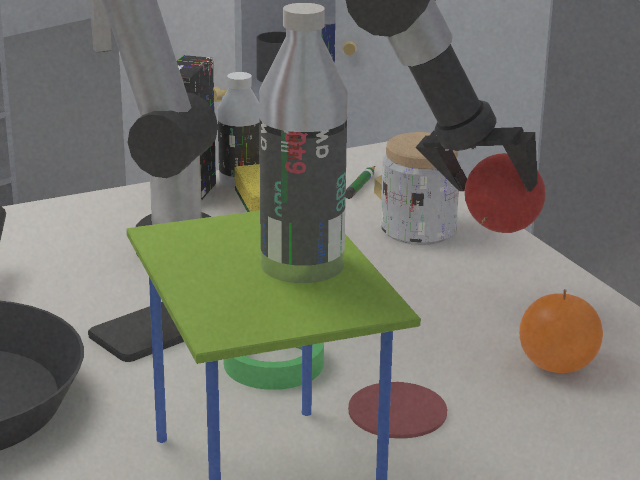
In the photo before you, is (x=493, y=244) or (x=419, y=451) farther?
(x=493, y=244)

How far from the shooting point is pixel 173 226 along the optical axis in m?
1.128

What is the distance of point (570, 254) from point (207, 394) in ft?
7.471

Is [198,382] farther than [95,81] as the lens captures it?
No

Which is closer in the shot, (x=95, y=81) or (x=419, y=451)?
(x=419, y=451)

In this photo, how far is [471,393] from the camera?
50.07 inches

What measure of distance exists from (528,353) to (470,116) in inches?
9.27

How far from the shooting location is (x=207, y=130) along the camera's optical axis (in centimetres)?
147.8

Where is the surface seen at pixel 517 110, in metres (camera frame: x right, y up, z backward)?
(0.397, 0.261, -2.724)

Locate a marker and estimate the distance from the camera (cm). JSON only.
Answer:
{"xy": [359, 182], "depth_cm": 170.6}

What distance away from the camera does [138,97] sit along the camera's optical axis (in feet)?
4.751

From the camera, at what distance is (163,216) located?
1495 millimetres

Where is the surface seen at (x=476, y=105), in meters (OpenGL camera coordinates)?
(0.152, 0.131, -1.318)

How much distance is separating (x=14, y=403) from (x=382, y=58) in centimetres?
158.6

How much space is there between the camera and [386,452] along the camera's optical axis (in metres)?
1.052

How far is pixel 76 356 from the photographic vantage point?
1251 millimetres

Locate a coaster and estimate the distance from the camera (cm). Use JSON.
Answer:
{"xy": [406, 410], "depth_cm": 123.6}

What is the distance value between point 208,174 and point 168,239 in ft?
1.936

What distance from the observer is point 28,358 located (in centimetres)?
131.4
